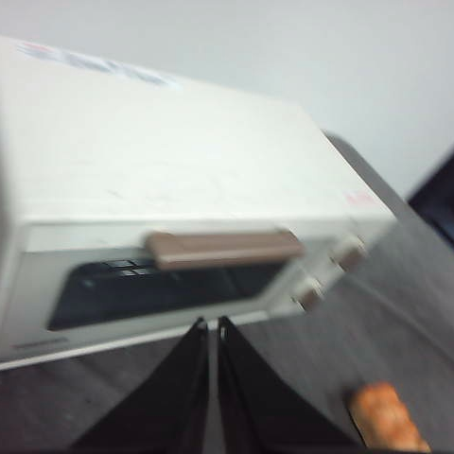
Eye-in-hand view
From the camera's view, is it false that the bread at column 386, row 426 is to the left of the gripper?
Yes.

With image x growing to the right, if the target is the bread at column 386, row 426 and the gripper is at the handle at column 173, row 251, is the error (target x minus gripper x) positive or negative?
Positive.

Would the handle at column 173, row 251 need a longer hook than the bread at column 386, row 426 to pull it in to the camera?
No.

